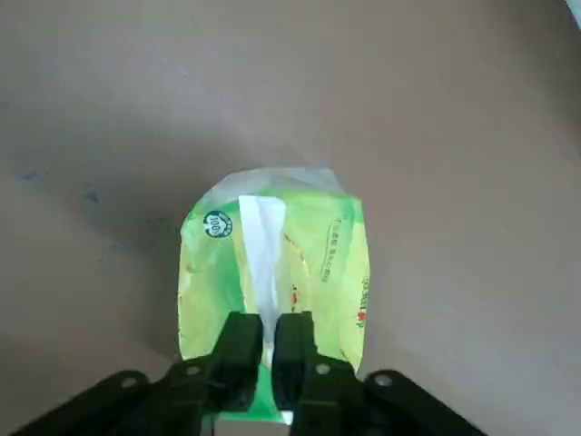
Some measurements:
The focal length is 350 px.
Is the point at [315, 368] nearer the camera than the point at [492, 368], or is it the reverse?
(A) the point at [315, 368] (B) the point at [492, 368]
(A)
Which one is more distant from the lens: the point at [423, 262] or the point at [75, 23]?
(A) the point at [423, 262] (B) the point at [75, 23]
(A)
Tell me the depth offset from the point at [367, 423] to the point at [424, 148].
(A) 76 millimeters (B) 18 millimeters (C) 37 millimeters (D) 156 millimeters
(D)
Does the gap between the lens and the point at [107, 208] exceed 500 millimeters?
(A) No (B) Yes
(A)
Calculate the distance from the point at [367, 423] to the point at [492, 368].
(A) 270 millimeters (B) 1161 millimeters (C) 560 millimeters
(A)
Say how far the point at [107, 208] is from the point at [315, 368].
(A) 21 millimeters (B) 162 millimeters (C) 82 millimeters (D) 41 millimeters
(B)
